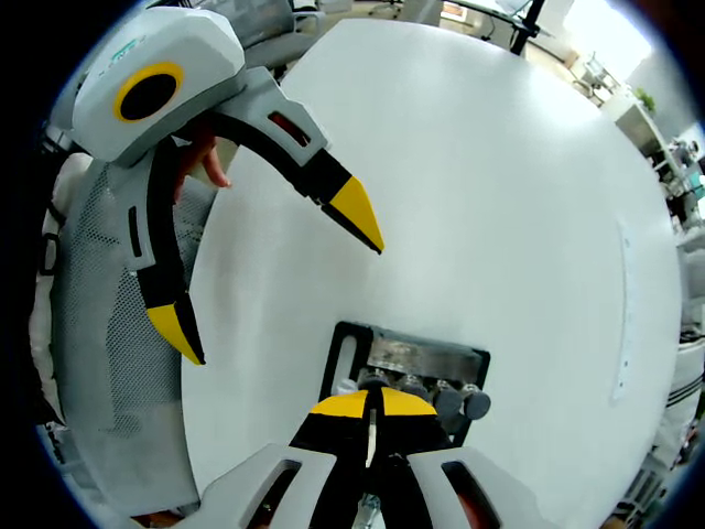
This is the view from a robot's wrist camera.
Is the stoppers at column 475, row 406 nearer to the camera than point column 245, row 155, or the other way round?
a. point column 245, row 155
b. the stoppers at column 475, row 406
b. the stoppers at column 475, row 406
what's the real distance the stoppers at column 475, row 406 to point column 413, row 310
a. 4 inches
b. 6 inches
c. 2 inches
a. 4 inches
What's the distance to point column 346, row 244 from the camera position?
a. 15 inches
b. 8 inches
b. 8 inches
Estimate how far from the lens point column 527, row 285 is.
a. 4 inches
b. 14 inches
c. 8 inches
c. 8 inches
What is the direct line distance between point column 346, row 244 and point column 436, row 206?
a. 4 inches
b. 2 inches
a. 4 inches
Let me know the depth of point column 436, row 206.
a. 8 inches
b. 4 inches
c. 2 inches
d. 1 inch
a. 8 inches
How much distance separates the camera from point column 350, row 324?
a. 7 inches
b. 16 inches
a. 7 inches
